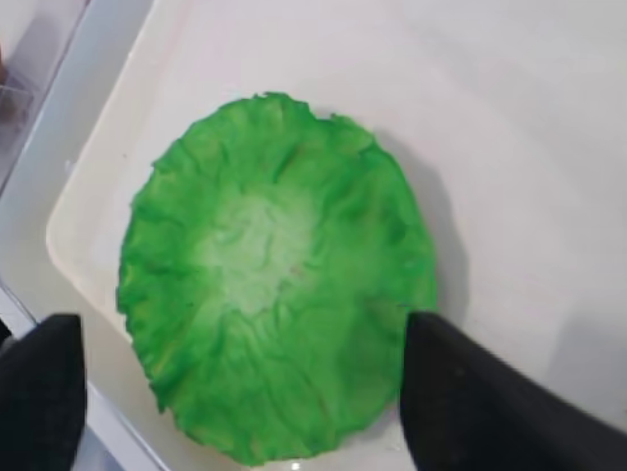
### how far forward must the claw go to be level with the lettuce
74 millimetres

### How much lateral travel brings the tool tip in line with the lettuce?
10 millimetres right

